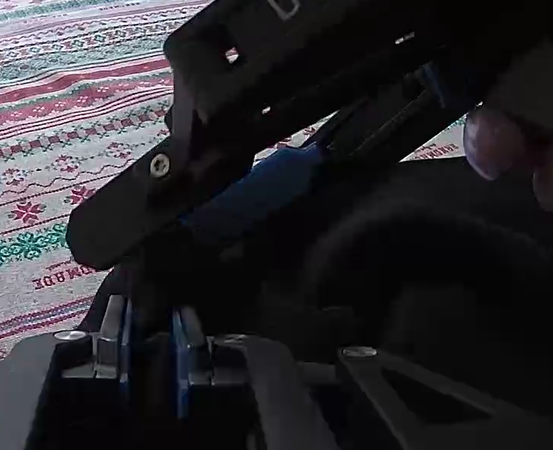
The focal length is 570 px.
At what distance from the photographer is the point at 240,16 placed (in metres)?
0.097

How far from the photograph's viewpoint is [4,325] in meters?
0.195

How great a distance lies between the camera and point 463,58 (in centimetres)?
12.5

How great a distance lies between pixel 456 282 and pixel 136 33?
331 mm

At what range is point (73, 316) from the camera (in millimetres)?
204

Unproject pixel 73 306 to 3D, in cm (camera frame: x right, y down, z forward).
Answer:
(-7.7, 3.2, 20.8)

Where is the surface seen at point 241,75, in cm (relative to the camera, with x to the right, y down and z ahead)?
(-0.6, -2.6, 9.8)

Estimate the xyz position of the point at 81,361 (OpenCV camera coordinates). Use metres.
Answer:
(-0.033, 0.025, 0.095)

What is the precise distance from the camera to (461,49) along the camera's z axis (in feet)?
0.403

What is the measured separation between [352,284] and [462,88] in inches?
3.08

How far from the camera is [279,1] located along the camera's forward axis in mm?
95

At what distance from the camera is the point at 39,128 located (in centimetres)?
30.3

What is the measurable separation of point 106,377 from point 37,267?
14.9 centimetres

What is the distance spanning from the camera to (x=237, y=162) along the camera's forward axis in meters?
0.125

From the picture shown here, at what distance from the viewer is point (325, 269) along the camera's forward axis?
186 millimetres
